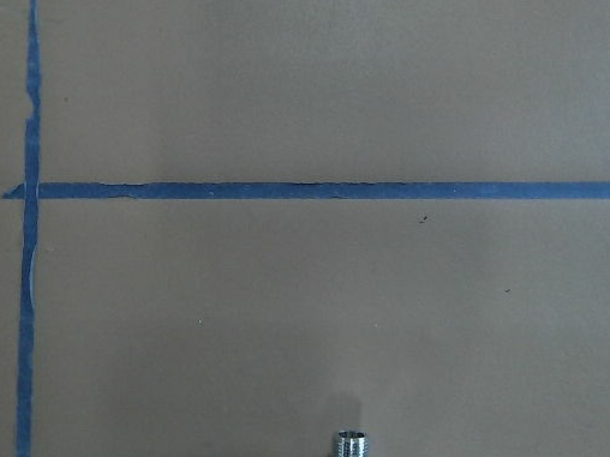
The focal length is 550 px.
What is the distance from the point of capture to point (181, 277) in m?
0.34

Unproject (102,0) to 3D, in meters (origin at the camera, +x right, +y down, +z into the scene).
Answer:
(-0.127, -0.143, 0.352)

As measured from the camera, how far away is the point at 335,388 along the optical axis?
328 mm

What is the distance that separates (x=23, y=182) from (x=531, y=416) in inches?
13.32

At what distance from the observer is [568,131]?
1.100ft

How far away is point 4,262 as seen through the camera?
34.2 cm

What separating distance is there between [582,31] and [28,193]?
35.3 cm

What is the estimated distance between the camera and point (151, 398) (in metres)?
0.33

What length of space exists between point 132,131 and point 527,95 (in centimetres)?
24.1

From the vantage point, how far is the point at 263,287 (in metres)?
0.33

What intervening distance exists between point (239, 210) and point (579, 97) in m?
0.21

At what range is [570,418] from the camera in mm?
322

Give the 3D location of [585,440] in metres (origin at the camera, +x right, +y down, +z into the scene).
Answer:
(0.164, 0.124, 0.321)

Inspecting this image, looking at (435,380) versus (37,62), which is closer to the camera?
(435,380)

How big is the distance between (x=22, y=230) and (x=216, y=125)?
137 mm

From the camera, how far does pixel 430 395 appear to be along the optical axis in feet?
1.07

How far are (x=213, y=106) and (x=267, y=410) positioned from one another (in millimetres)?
188

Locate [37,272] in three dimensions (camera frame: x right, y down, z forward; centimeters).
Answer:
(-16.5, 2.7, 34.0)

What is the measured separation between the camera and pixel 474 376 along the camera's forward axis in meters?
0.33
